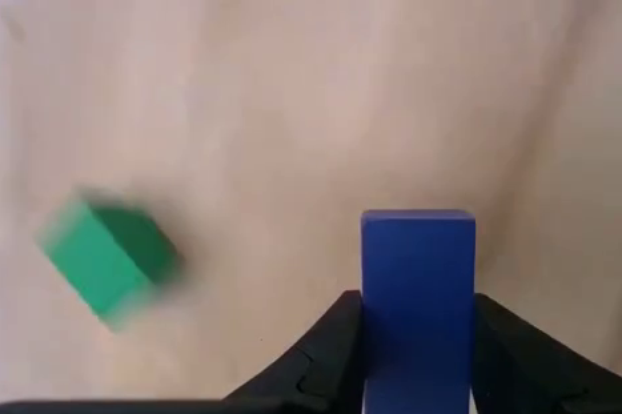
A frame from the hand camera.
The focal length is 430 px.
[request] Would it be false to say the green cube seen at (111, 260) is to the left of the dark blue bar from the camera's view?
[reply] No
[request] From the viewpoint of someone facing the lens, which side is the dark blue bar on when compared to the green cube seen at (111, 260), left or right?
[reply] Left
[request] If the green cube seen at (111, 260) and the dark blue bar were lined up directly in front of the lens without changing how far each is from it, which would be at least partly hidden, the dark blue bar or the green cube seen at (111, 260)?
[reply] The green cube
